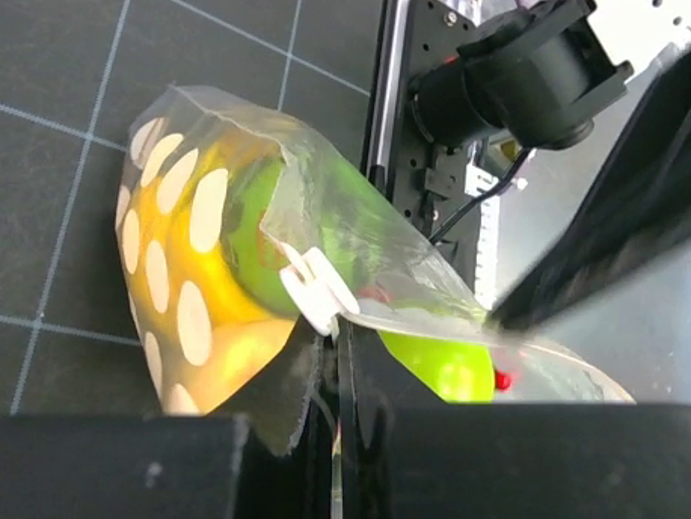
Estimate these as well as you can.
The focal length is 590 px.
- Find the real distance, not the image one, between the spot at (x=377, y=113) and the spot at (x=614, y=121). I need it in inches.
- 12.8 in
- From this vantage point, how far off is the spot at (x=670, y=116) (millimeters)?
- 127 mm
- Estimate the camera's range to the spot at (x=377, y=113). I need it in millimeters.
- 439 mm
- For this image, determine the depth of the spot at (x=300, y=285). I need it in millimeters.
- 120 mm
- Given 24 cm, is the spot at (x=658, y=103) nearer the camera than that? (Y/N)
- Y
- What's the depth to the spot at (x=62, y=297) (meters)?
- 0.307 m
